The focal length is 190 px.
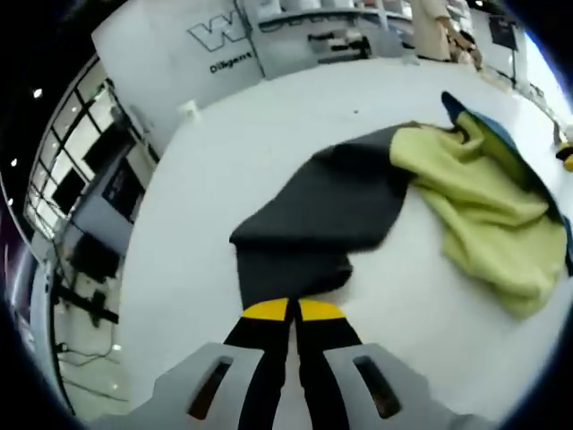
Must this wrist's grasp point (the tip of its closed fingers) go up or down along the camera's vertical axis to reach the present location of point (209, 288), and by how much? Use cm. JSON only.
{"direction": "down", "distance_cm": 2.6}

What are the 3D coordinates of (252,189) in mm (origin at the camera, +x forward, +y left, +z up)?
(247, 50, 34)

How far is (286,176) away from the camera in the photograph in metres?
0.244

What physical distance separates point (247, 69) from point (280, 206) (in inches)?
97.19

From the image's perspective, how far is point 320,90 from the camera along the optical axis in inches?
17.34

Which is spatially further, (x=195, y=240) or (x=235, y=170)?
(x=235, y=170)

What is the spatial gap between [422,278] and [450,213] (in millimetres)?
66

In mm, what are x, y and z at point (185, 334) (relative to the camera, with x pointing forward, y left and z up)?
(147, 109, -123)

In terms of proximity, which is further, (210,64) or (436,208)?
(210,64)

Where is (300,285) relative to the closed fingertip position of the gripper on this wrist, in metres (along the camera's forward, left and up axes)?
(0.007, -0.009, 0.000)

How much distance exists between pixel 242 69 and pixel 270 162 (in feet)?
7.746

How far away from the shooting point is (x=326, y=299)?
13.9 cm

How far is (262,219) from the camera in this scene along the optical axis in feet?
0.591

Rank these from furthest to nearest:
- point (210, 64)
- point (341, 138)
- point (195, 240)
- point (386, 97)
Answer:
point (210, 64) → point (386, 97) → point (341, 138) → point (195, 240)

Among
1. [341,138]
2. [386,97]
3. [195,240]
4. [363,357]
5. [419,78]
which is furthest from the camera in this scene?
[419,78]

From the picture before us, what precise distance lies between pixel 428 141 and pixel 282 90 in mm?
516

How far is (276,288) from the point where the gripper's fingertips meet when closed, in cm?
1.3

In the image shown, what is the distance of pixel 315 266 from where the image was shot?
0.144m

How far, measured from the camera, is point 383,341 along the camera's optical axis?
0.352 ft

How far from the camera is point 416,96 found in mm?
319

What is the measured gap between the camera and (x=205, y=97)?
185.3 cm

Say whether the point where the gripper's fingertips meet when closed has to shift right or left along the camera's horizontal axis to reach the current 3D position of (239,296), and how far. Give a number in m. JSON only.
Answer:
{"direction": "left", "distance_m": 0.046}

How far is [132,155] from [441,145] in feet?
7.921

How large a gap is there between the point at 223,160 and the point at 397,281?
0.322 m

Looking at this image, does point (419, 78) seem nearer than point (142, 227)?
No

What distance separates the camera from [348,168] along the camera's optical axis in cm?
19.9

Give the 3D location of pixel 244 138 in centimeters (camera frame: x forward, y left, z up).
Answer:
(35.3, 9.2, 15.4)
